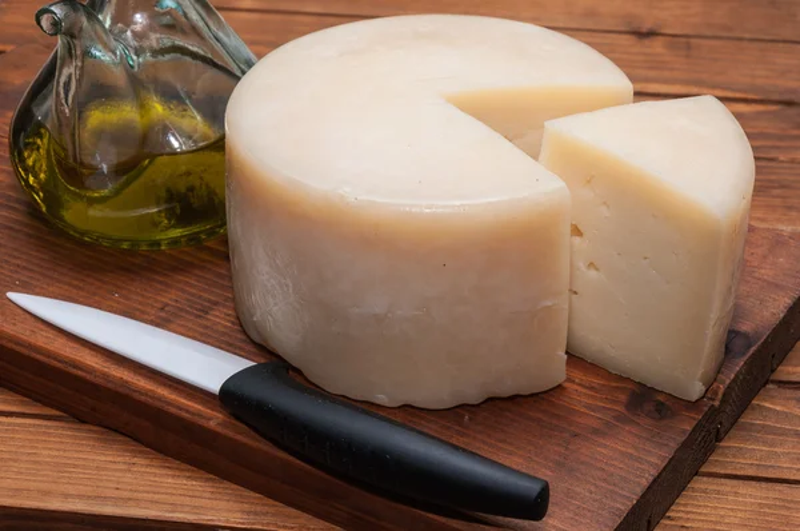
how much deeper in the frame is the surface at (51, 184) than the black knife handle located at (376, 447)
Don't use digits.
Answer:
Twelve centimetres.
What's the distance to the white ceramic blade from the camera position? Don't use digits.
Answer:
Seventy-three centimetres.
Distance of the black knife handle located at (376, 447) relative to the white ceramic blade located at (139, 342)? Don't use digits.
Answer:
Eleven centimetres.
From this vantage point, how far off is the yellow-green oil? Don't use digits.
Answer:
Seventy-seven centimetres.
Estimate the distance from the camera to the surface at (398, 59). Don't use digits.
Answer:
Seventy-five centimetres.
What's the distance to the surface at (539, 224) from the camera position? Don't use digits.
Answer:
Sixty-eight centimetres.
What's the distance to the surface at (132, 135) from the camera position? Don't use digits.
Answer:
Seventy-seven centimetres.
